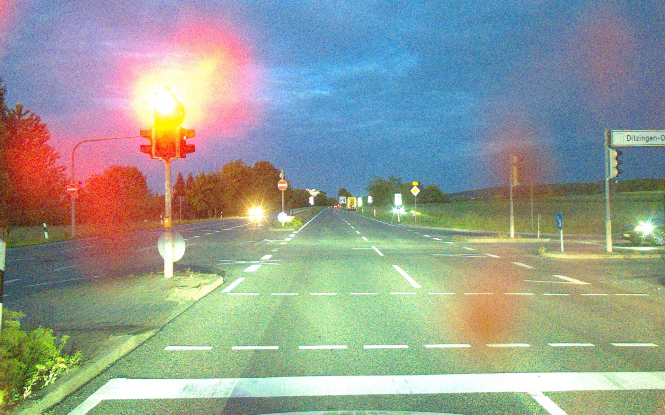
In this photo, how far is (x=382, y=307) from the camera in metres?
8.47

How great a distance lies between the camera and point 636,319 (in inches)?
304

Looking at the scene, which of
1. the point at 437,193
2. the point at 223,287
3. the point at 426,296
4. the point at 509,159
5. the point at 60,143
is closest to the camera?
the point at 426,296

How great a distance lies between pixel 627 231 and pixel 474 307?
18196 mm

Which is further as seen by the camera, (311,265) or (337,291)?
(311,265)

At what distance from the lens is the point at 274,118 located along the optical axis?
34.8 meters

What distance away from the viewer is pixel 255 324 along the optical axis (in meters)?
7.25

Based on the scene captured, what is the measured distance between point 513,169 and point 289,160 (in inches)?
566

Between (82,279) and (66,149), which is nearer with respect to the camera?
(82,279)

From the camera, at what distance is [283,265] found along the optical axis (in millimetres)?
14528

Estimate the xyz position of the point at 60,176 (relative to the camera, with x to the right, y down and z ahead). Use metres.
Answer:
(-19.48, -1.84, 39.26)

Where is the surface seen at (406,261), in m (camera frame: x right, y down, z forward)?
(1.92, 1.53, 15.59)

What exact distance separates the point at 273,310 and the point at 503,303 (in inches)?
144

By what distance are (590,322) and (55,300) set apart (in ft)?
26.2

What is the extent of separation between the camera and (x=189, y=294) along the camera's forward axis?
9.37 m

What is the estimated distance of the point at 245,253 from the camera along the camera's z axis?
18227mm

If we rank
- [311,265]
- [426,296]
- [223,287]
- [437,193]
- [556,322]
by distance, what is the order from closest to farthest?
[556,322], [426,296], [223,287], [311,265], [437,193]

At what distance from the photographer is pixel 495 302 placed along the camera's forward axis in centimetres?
903

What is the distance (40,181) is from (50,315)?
3205 centimetres

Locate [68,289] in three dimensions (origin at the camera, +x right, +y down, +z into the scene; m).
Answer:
(-4.68, 1.41, 9.69)

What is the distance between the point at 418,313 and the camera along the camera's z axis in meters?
8.09

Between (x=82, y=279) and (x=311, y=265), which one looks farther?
(x=311, y=265)

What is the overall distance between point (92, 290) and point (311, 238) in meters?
17.7
